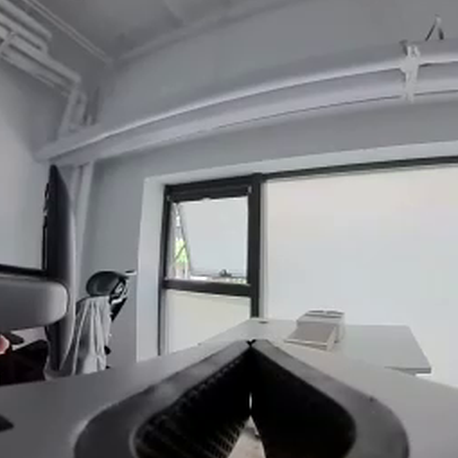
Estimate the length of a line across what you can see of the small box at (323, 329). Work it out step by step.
Real span ≈ 21.6 cm
Edges: (296, 324), (344, 333)
Span in the image = √((344 - 296)² + (333 - 324)²) = 49 px
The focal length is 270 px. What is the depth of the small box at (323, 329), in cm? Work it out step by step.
Distance from the camera = focal length · real span / span in the image = 270 · 21.6 / 49 = 119.0 cm
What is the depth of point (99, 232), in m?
2.317
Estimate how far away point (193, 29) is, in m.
2.095
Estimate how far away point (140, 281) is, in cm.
205.3
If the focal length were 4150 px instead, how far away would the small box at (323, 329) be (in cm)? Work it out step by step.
Distance from the camera = focal length · real span / span in the image = 4150 · 21.6 / 49 = 1829.4 cm
